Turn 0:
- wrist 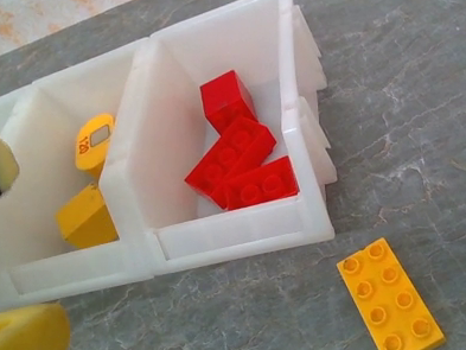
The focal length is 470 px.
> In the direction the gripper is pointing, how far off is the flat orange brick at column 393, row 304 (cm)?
Approximately 11.5 cm.
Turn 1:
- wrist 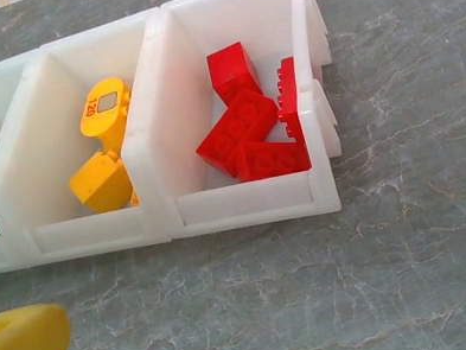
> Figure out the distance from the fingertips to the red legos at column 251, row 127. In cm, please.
Approximately 26.1 cm.
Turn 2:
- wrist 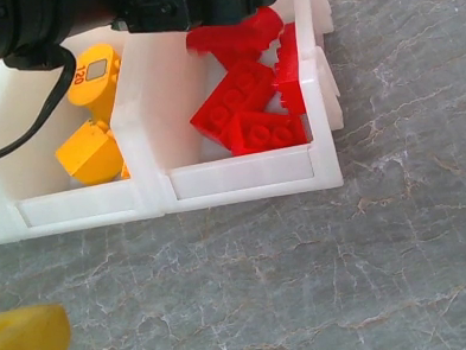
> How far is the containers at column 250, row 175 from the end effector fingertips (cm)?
Approximately 19.1 cm.
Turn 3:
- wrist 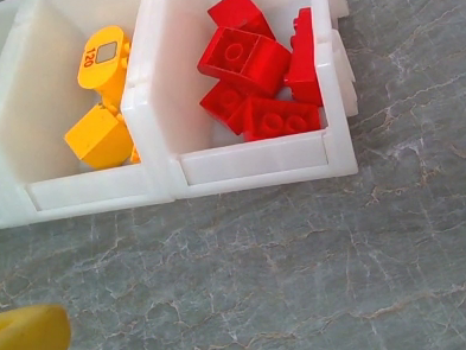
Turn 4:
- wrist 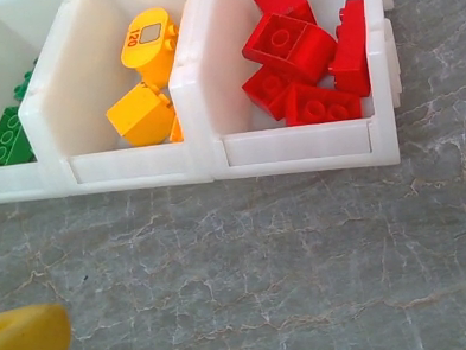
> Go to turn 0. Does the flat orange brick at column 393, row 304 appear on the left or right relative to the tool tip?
Right.
